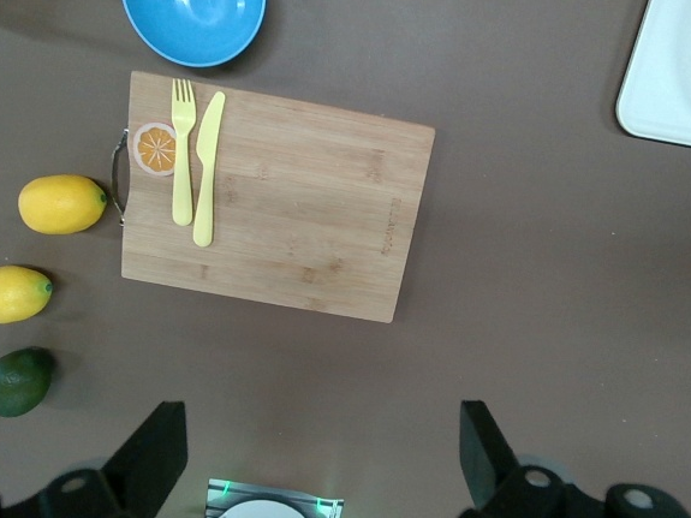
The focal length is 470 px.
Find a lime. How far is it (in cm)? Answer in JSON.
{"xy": [19, 376], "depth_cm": 54.5}
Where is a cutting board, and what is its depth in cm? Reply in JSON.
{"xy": [319, 186], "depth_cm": 52.0}
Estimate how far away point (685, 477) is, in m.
0.65
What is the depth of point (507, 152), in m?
0.52
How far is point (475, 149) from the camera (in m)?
0.52
